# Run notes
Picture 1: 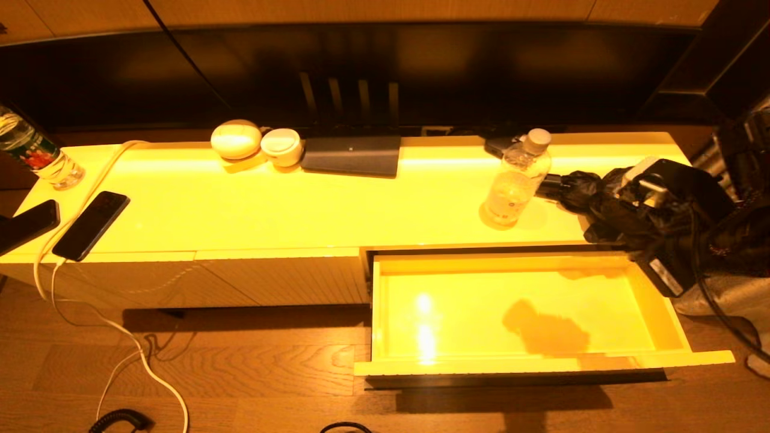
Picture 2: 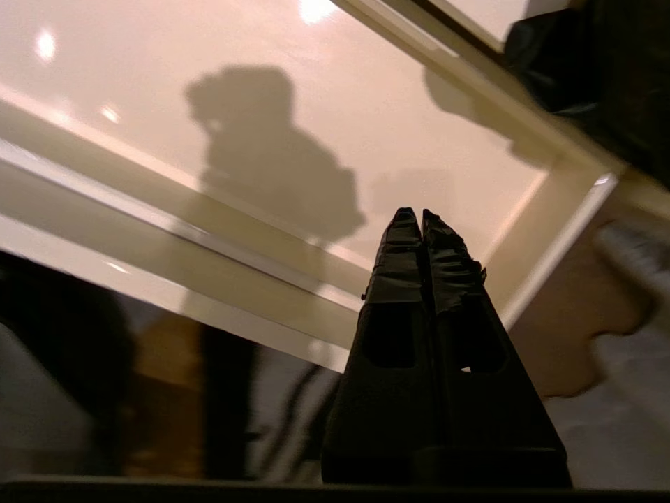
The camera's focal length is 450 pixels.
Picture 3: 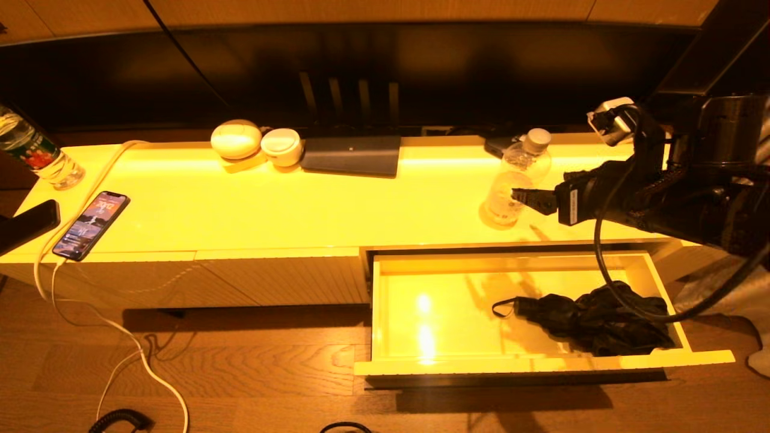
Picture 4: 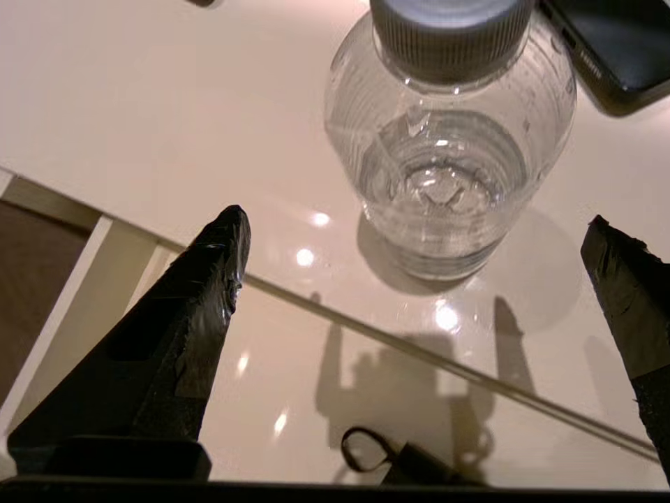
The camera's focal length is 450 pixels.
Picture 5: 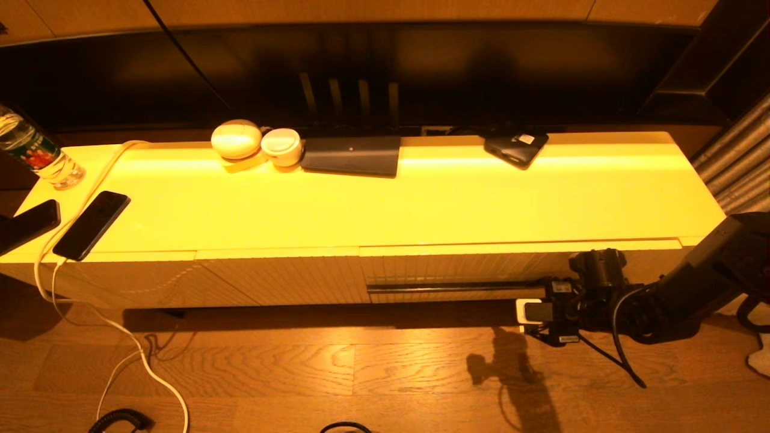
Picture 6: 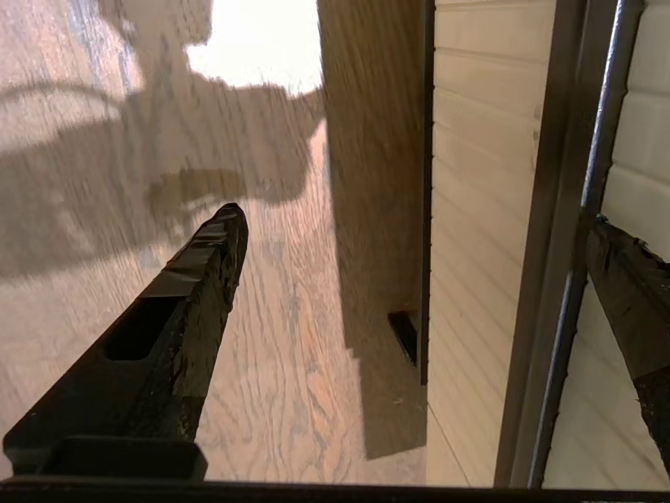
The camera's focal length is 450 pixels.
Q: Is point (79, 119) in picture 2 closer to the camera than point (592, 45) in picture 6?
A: no
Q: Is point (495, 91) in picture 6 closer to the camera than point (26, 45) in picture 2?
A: yes
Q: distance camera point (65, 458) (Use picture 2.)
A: roughly 51.7cm
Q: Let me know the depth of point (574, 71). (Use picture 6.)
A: roughly 12.5cm
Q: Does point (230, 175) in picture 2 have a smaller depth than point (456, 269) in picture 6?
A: no
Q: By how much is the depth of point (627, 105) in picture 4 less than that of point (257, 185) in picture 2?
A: 10.9cm
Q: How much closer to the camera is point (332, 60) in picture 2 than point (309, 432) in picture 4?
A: 5.3cm
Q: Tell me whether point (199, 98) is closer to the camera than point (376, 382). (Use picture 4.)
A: yes
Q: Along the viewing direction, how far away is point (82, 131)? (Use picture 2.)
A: roughly 33.7cm
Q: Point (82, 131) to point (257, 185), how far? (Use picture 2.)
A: roughly 12.5cm
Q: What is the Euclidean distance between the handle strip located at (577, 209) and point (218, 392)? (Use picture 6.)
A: roughly 44.0cm
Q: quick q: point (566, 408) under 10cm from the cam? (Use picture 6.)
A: no
